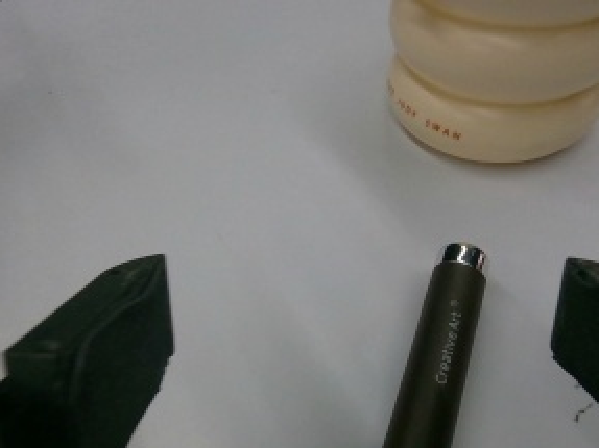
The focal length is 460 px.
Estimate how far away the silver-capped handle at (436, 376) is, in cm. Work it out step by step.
True size ~ 1.7 cm
Endpoints: (406, 369), (463, 383)
Apparent size = sqrt((463 - 406)**2 + (383 - 369)**2) = 59 px
Depth = focal length * true size / apparent size = 460 * 1.7 / 59 = 13.3 cm
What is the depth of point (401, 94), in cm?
21.4
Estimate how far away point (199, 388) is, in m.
0.157
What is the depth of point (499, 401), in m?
0.146
